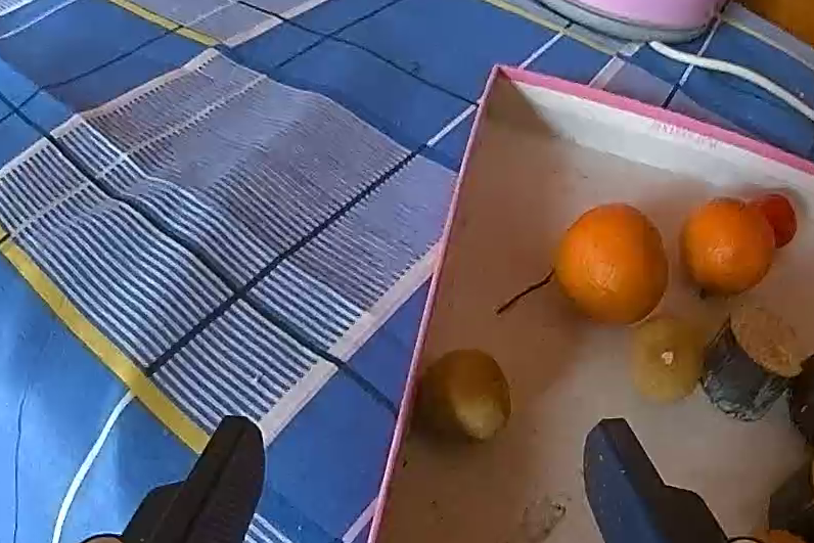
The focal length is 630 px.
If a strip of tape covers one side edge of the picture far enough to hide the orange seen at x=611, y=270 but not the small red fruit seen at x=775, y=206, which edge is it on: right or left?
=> Left
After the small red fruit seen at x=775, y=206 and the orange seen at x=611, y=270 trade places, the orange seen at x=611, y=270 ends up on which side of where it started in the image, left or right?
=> Right
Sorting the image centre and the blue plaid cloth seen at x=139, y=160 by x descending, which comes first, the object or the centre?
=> The centre
